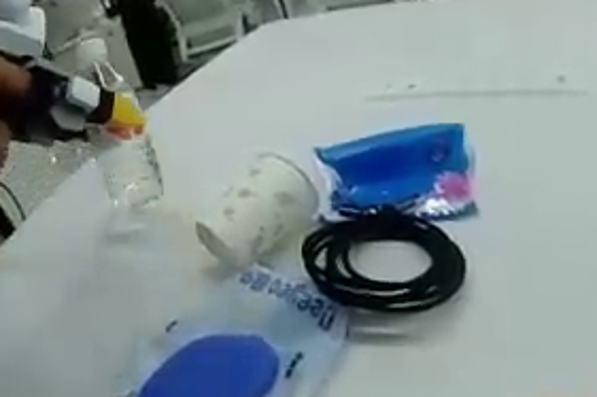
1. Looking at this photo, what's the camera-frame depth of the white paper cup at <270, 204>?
335 mm.
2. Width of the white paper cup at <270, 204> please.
57 mm.
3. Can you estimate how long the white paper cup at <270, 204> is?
92 mm.
